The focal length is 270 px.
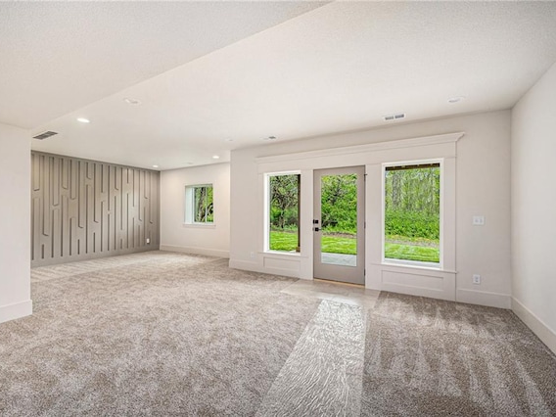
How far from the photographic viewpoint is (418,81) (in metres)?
2.84

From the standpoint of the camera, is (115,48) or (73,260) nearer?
(115,48)

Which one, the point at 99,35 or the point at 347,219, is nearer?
the point at 99,35

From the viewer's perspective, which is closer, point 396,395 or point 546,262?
point 396,395

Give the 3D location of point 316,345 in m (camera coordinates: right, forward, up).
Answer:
(0.36, 2.62, -1.30)

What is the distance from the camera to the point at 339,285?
185 inches

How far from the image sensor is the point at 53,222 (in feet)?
20.7

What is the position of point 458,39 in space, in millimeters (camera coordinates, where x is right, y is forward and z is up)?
(1367, 2128, 1282)

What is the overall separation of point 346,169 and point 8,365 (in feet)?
15.6

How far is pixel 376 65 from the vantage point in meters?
2.48

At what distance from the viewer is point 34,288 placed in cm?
431

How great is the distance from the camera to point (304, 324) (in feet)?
10.1

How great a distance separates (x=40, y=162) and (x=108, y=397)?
653 cm

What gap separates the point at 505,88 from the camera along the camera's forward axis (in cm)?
306

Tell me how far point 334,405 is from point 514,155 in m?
3.72

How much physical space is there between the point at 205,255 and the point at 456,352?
6421 millimetres

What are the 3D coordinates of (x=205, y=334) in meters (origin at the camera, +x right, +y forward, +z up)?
(-0.75, 2.77, -1.29)

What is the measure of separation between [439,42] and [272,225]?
4.12 meters

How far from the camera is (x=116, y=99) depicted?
10.4 ft

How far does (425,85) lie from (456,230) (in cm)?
215

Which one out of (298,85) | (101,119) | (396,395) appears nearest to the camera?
(396,395)

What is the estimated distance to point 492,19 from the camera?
1916 millimetres

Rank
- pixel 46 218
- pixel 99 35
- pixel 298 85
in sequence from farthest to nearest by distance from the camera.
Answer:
1. pixel 46 218
2. pixel 298 85
3. pixel 99 35
